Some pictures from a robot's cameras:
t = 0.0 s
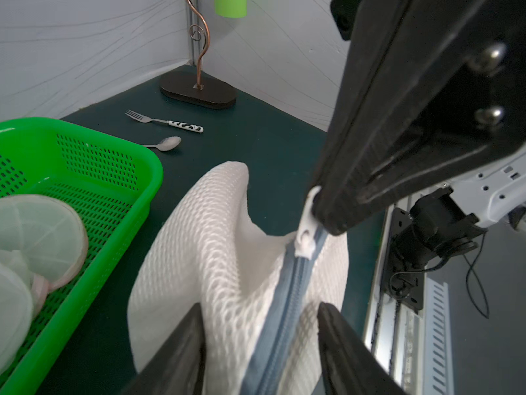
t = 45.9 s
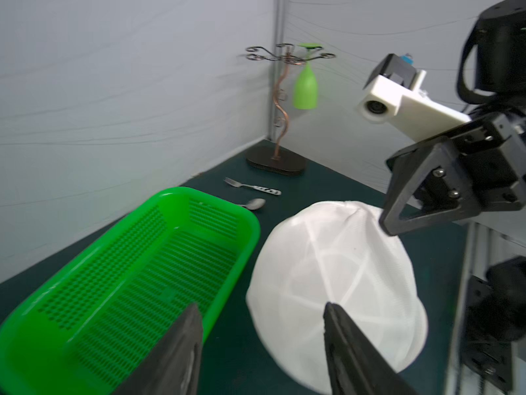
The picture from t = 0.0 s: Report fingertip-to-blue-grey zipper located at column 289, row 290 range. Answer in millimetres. 26 millimetres
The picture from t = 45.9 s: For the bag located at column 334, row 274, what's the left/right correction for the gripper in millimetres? right by 54 millimetres
